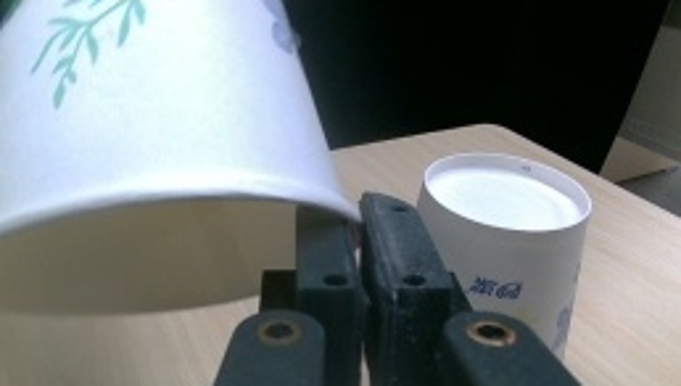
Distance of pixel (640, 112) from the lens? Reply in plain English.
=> Maybe 184.1 cm.
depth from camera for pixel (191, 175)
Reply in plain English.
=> Depth: 7.6 cm.
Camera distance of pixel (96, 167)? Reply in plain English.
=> Its depth is about 7.3 cm.
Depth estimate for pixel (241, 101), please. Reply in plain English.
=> Roughly 8.6 cm.
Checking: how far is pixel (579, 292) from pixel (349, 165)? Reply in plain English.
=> approx 26.7 cm
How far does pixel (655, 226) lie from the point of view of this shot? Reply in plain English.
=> Estimated at 53.3 cm.
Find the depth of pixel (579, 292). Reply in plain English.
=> Roughly 43.9 cm.
